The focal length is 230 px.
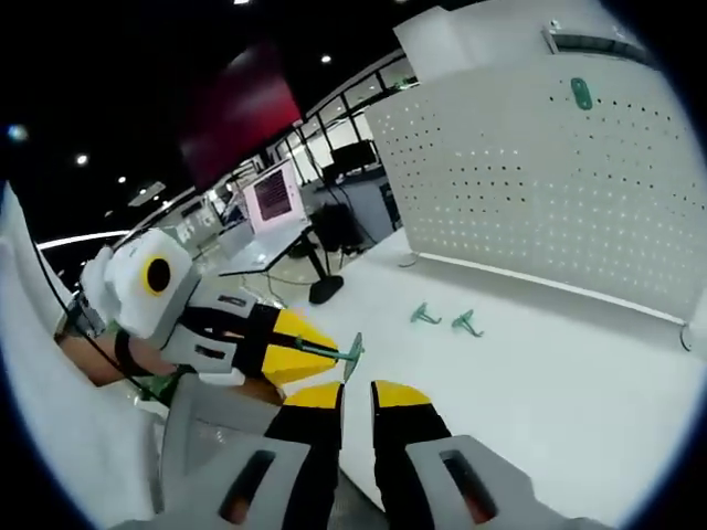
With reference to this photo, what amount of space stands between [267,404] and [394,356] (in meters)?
0.21

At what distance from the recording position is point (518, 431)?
16.6 cm

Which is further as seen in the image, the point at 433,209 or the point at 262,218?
the point at 262,218

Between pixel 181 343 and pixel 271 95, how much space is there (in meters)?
0.66

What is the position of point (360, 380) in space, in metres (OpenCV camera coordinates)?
(0.005, 0.160, 0.322)

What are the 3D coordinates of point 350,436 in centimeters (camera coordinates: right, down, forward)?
(-0.8, 20.9, 24.5)

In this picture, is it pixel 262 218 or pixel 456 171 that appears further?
pixel 262 218

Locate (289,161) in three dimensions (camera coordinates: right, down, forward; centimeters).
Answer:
(-22.4, -37.2, 69.5)

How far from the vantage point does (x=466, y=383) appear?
0.25 metres

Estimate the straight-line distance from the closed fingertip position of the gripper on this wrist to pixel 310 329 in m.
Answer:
0.06

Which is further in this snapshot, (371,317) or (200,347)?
(371,317)

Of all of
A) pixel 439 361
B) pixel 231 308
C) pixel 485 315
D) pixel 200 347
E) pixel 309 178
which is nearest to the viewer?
pixel 200 347

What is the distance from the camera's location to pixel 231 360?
0.13m

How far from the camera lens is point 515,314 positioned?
30.6 centimetres

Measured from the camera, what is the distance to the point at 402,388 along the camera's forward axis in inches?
3.82

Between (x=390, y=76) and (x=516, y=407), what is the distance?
426.1cm

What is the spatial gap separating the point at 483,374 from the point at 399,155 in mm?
422

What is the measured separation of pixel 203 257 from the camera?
4.63m

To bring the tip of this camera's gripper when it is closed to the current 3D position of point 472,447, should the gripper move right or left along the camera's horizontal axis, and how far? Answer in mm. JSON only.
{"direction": "right", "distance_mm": 23}

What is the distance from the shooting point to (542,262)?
1.017 ft

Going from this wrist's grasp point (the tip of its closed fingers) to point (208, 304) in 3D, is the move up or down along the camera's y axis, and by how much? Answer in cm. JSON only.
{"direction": "up", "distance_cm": 3.1}

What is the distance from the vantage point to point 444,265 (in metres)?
0.49

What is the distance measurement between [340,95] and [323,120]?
0.91 metres

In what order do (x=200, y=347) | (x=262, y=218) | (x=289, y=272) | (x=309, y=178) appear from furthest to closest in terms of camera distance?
(x=309, y=178), (x=289, y=272), (x=262, y=218), (x=200, y=347)

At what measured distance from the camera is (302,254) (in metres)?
3.28

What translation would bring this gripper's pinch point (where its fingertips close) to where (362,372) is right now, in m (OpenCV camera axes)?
(-0.003, 0.096, 0.206)

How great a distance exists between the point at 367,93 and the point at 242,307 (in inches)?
179.24
